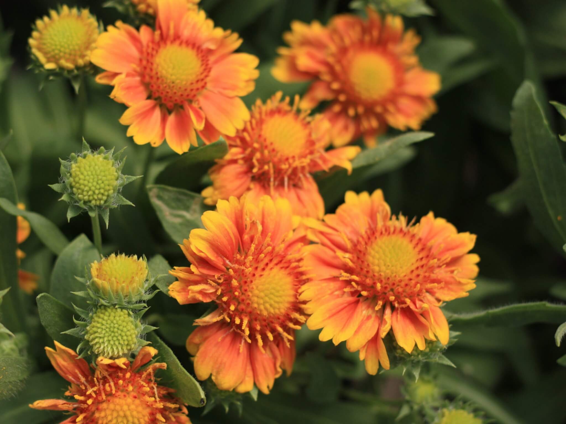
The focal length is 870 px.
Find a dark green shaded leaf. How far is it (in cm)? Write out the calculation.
Pixel: (178, 375)
Edge pixels: (149, 333), (199, 406)
Apparent size = √((199 - 149)² + (406 - 333)²) = 88 px
True size ≈ 3.1 cm
Distance = focal length × true size / apparent size = 870 × 3.1 / 88 = 30.6 cm
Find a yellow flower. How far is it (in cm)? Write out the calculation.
Pixel: (384, 276)
Edge pixels: (301, 288), (477, 269)
Apparent size = √((477 - 301)² + (288 - 269)²) = 177 px
True size ≈ 6.7 cm
Distance = focal length × true size / apparent size = 870 × 6.7 / 177 = 32.9 cm
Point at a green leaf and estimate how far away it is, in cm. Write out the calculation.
Pixel: (369, 165)
Edge pixels: (320, 193), (431, 132)
Apparent size = √((431 - 320)² + (193 - 132)²) = 127 px
True size ≈ 5.5 cm
Distance = focal length × true size / apparent size = 870 × 5.5 / 127 = 37.7 cm
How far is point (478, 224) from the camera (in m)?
0.500
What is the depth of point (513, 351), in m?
0.455
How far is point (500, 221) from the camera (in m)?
0.498
